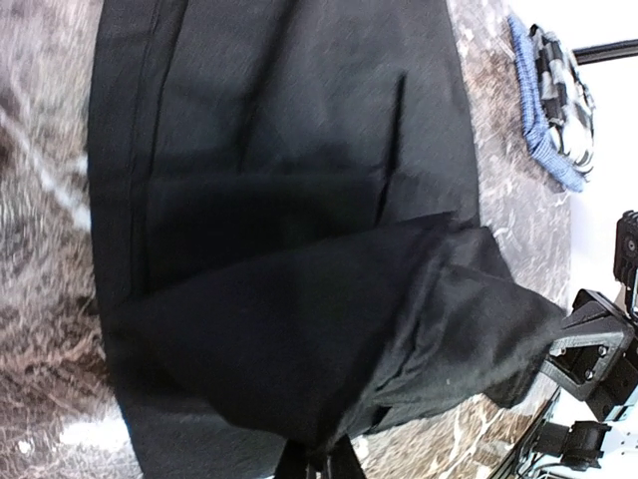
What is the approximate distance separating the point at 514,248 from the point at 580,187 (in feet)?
1.12

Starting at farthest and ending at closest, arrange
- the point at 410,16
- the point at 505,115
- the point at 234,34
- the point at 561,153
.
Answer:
1. the point at 561,153
2. the point at 505,115
3. the point at 410,16
4. the point at 234,34

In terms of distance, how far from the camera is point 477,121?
0.27m

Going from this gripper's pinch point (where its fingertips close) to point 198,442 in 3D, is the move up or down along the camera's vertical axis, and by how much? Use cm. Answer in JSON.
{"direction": "down", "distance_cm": 3.1}

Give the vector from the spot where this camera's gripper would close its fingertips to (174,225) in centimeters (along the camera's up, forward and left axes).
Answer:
(6.0, 2.2, 5.0)

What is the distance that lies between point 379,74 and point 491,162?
0.18 metres

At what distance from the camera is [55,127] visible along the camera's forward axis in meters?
0.09

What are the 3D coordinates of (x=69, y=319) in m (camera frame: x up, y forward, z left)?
(-0.028, 0.099, 0.086)

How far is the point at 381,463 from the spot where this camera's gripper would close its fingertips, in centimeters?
15.5

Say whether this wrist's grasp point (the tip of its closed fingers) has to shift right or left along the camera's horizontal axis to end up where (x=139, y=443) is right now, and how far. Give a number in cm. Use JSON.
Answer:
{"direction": "left", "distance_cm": 7.2}

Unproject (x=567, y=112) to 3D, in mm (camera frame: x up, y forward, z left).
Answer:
(168, 338, -338)

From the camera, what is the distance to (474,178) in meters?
0.24

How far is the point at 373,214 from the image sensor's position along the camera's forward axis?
168 millimetres

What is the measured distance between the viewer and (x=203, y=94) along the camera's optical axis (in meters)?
0.12

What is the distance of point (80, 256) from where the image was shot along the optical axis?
102 millimetres

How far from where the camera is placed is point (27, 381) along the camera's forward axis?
0.09 metres

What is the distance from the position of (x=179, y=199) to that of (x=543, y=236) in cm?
47.2

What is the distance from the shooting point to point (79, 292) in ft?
0.33

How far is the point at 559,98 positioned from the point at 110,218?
0.49 metres

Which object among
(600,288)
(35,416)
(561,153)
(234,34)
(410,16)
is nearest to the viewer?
(35,416)

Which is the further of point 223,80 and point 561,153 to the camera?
point 561,153

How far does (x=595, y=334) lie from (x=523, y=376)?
6.5 centimetres

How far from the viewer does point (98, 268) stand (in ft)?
0.34

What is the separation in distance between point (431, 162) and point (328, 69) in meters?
0.09

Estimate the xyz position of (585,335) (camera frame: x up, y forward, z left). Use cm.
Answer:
(-6.5, 17.4, -18.7)

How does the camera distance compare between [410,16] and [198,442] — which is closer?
[198,442]
